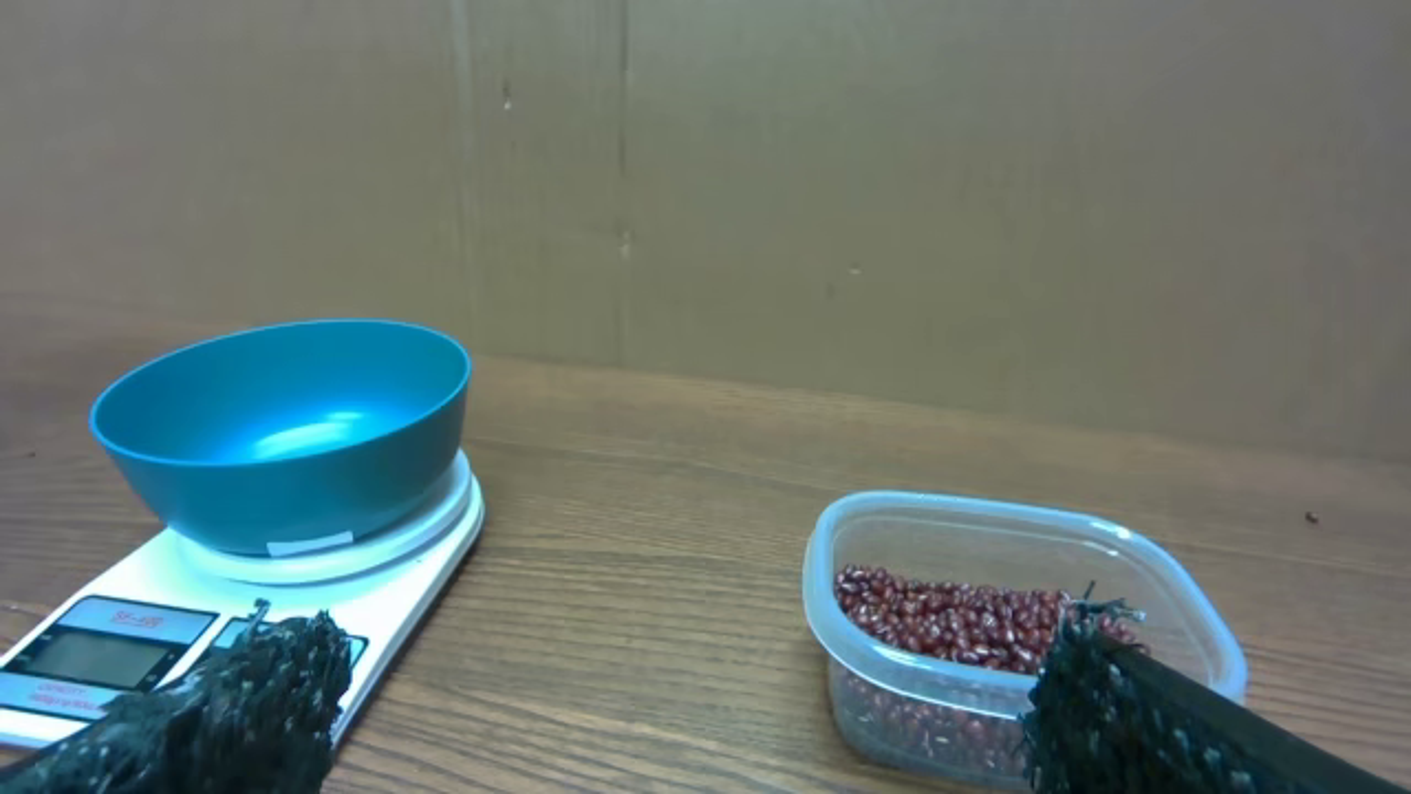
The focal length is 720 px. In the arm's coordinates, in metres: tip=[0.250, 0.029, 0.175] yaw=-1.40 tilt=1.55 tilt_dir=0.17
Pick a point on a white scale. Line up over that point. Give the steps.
White scale: at (164, 607)
Spot straight below the gripper: below the picture
Gap right in the picture ≈ -0.234 m
Gap up in the picture ≈ 0.177 m
Picture right, in the arm's axes = (cos(yaw), sin(yaw)) = (cos(-1.40), sin(-1.40)) = (0.170, -0.985)
Picture up, in the arm's axes = (-sin(yaw), cos(yaw)) = (0.985, 0.170)
Move = gap right · picture right + gap up · picture up = -0.234 · (0.170, -0.985) + 0.177 · (0.985, 0.170) = (0.135, 0.261) m
New position = tip + move = (0.250, 0.029) + (0.135, 0.261) = (0.385, 0.290) m
Length of the move = √(0.135² + 0.261²) = 0.294 m
Already lined up (within 0.02 m)? 0.294 ≥ 0.02, so no
